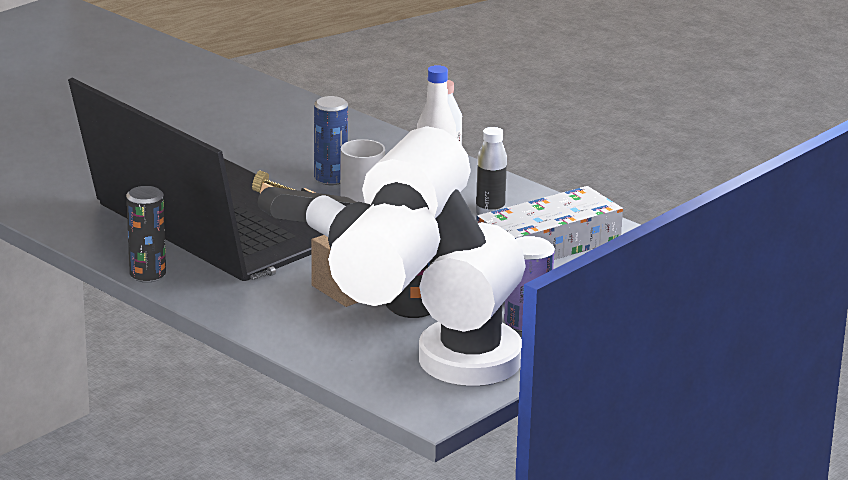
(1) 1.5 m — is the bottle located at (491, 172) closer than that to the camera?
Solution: No.
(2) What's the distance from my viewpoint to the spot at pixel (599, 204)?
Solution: ~3.50 m.
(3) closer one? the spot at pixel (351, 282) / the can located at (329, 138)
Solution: The spot at pixel (351, 282).
